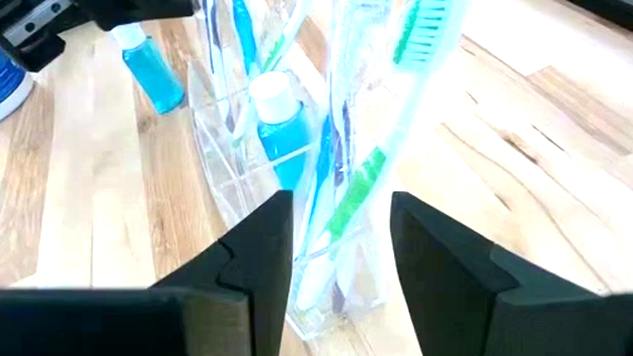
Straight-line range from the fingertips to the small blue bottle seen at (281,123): 13 cm.
